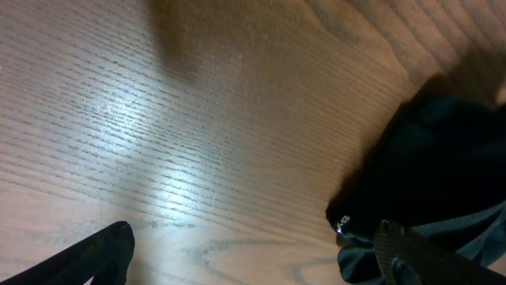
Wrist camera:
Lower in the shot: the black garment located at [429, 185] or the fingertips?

the fingertips

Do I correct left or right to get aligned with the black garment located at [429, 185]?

right

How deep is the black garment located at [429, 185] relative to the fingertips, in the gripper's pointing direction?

about 4.7 inches

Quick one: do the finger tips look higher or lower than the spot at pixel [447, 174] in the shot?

lower

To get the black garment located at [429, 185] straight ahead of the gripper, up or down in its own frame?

down

